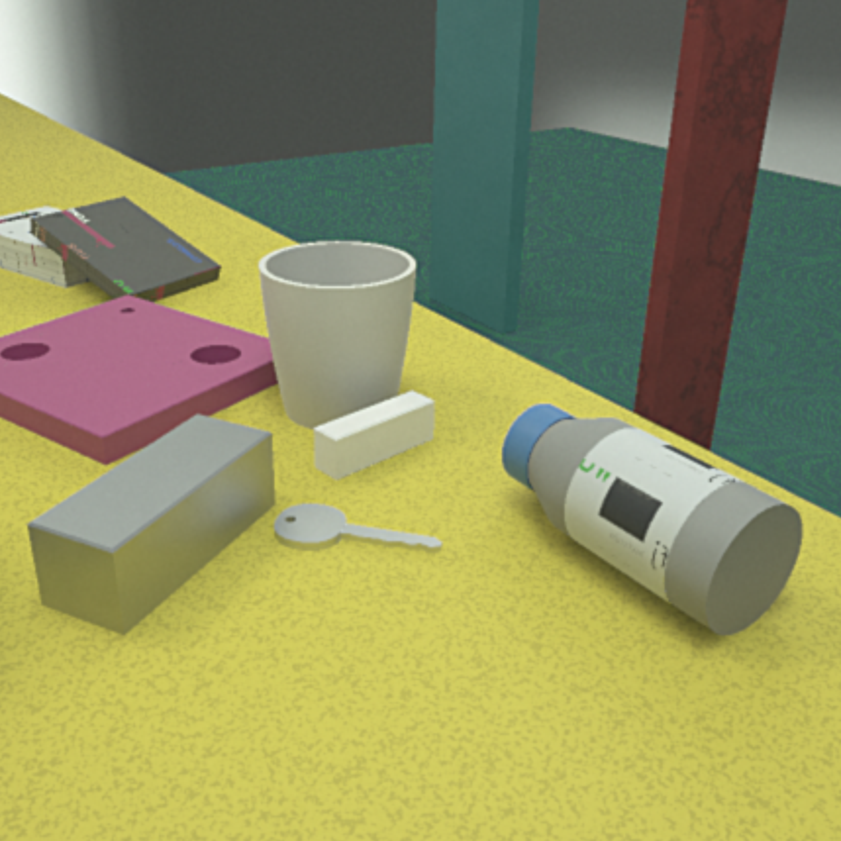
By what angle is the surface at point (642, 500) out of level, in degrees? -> Around 50 deg
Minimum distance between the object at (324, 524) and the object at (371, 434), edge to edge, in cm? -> Around 2 centimetres
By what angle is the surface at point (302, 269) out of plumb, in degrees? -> Around 4 deg
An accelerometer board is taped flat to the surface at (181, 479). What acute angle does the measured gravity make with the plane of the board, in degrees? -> Around 90 deg
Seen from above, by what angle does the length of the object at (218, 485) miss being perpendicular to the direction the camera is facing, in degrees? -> Around 65 deg
